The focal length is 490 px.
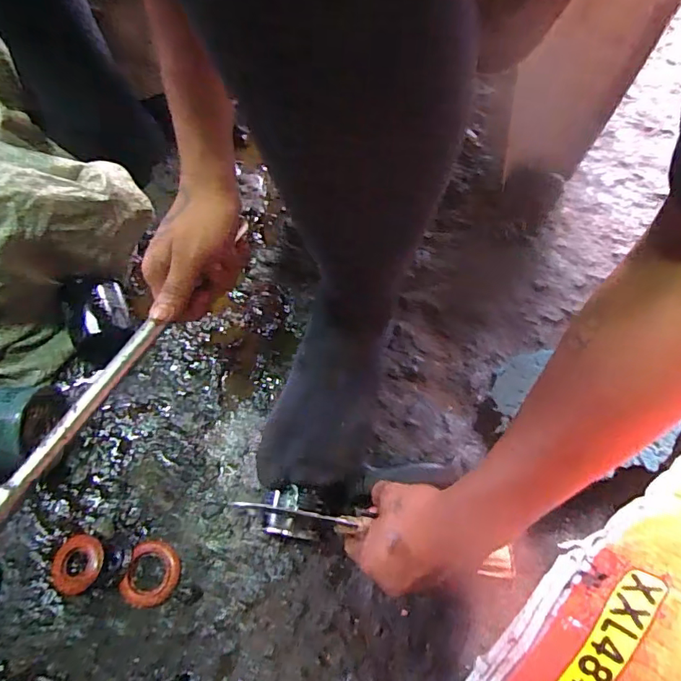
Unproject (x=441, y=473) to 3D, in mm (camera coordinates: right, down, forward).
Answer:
(96, 127, 467)

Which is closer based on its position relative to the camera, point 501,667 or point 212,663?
point 501,667

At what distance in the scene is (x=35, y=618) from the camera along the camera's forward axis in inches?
17.26

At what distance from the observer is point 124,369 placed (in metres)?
0.364

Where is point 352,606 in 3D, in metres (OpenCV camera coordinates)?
(0.011, 0.244, 0.447)

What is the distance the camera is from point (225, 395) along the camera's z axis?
0.529 meters

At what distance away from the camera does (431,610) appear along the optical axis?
0.443m

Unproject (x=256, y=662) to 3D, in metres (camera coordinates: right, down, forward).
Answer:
(-0.073, 0.281, 0.426)

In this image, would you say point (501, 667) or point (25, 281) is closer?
point (501, 667)

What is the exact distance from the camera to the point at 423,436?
1.673 ft

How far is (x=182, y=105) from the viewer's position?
0.360 m

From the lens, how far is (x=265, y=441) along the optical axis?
1.412 ft

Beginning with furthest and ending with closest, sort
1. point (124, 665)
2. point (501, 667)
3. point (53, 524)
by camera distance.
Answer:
point (53, 524) → point (124, 665) → point (501, 667)

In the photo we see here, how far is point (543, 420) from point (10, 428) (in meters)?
0.432

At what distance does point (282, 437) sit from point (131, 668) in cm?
23.7

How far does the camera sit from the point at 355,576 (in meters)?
0.457

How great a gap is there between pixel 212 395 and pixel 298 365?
0.126 m

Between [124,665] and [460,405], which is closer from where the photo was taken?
[124,665]

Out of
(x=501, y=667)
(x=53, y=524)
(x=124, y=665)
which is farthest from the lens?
(x=53, y=524)

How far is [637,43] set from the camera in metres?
0.492

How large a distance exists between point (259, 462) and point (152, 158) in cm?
43.7

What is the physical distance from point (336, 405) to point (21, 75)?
469 millimetres

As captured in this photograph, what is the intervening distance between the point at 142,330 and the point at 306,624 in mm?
298
